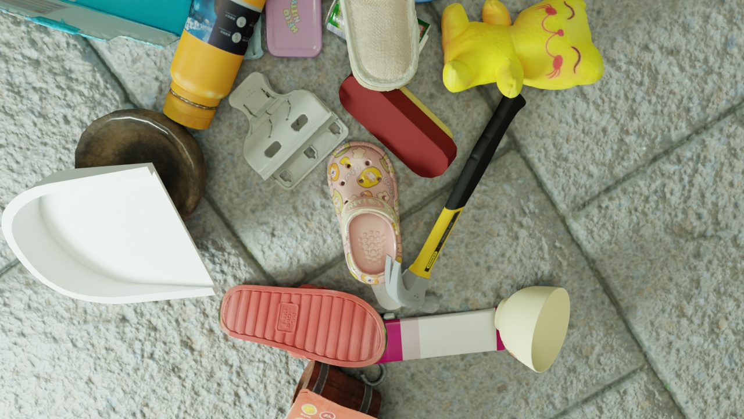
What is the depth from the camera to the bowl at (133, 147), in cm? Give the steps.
Edges: (80, 134), (203, 193)
Physical size across the line of sight ≈ 17.8 cm
Apparent size = sqrt((203 - 80)^2 + (193 - 134)^2) = 136 px
Focal length ≈ 530 px
Distance = focal length * physical size / apparent size = 530 * 17.8 / 136 = 69.4 cm
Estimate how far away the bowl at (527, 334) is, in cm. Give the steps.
Edges: (538, 286), (538, 372)
Physical size across the line of sight ≈ 12.1 cm
Apparent size = 372 - 286 = 86 px
Distance = focal length * physical size / apparent size = 530 * 12.1 / 86 = 74.6 cm
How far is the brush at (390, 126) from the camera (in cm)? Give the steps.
Edges: (349, 75), (448, 167)
Physical size across the line of sight ≈ 17.5 cm
Apparent size = sqrt((448 - 349)^2 + (167 - 75)^2) = 135 px
Distance = focal length * physical size / apparent size = 530 * 17.5 / 135 = 68.7 cm
